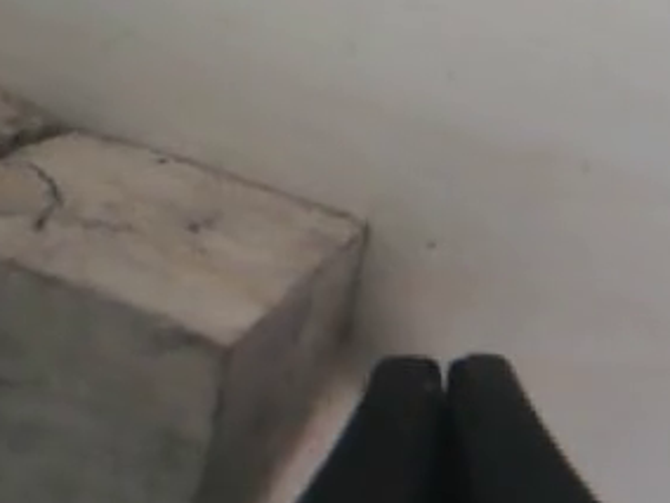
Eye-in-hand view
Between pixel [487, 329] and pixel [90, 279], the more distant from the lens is pixel [487, 329].
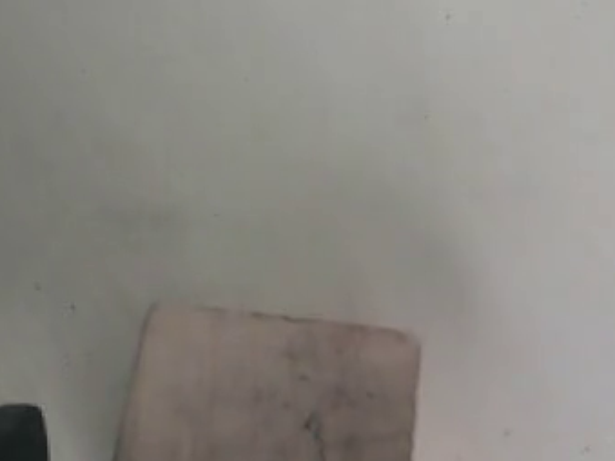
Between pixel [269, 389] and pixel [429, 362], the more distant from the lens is pixel [429, 362].
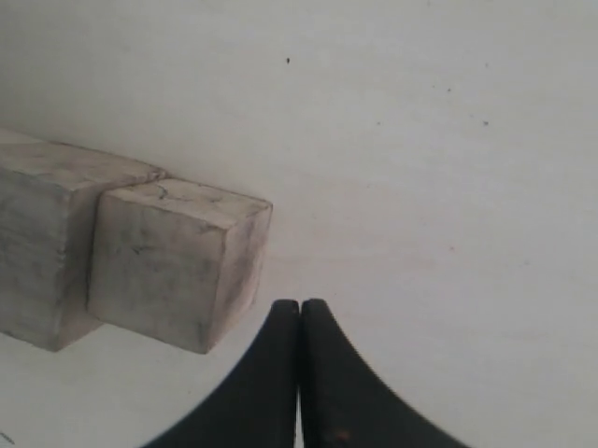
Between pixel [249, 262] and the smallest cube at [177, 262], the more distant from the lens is pixel [249, 262].
